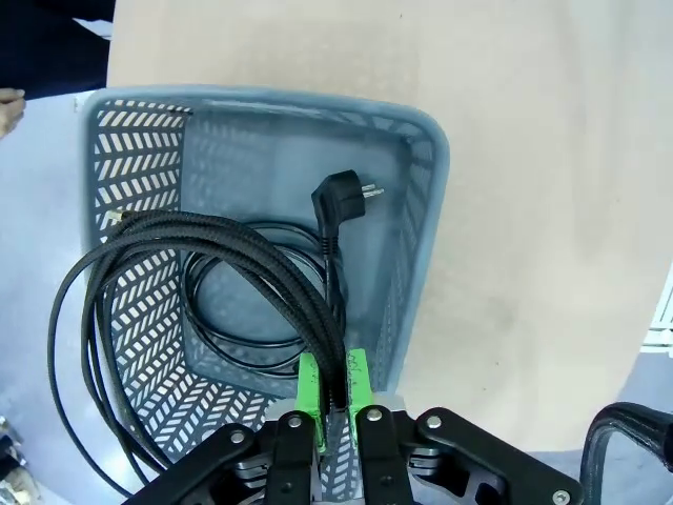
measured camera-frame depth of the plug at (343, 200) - 269 millimetres.
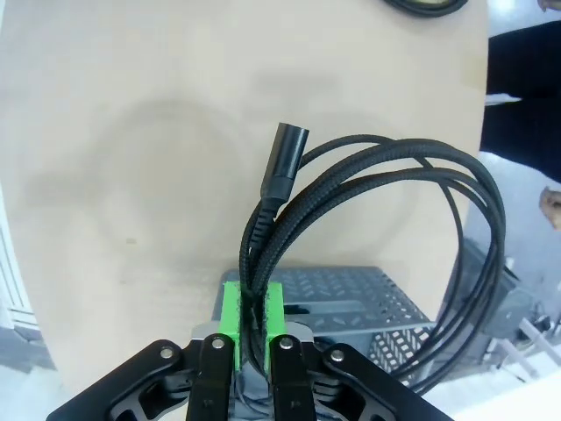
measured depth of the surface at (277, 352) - 96 millimetres.
